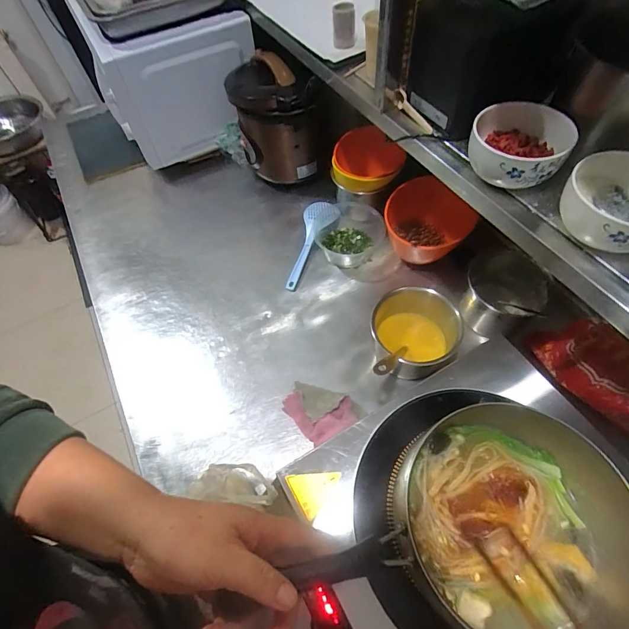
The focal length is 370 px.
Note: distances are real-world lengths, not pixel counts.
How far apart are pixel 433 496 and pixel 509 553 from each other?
0.268 feet

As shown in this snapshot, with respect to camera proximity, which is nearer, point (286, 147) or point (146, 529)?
point (146, 529)

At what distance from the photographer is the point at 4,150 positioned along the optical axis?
156.4 cm

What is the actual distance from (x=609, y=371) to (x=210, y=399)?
0.62 meters

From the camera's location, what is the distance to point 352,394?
62.0 cm

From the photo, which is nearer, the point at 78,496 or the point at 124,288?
the point at 78,496

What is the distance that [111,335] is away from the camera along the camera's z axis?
70.9cm

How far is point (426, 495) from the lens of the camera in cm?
40.0

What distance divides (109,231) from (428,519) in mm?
847

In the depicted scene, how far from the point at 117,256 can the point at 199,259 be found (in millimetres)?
176

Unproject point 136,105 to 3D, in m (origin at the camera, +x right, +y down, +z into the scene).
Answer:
(-0.359, -0.422, 0.746)

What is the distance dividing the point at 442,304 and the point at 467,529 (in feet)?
1.06

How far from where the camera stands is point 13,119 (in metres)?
1.55

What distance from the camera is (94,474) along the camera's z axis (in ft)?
0.95

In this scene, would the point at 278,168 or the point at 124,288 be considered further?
the point at 278,168

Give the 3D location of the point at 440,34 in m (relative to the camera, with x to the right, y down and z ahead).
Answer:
(0.174, -0.387, 0.511)

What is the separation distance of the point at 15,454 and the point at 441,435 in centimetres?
40.7

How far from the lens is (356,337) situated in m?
0.67

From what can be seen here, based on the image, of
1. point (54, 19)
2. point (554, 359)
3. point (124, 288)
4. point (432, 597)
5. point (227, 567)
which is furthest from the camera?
point (54, 19)

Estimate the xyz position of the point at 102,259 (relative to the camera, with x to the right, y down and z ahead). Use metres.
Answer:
(-0.456, -0.119, 0.796)

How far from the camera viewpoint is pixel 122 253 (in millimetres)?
804

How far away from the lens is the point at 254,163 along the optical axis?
85.5cm

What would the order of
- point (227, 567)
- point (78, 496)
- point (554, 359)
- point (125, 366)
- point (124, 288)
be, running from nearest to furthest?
point (227, 567) → point (78, 496) → point (554, 359) → point (125, 366) → point (124, 288)
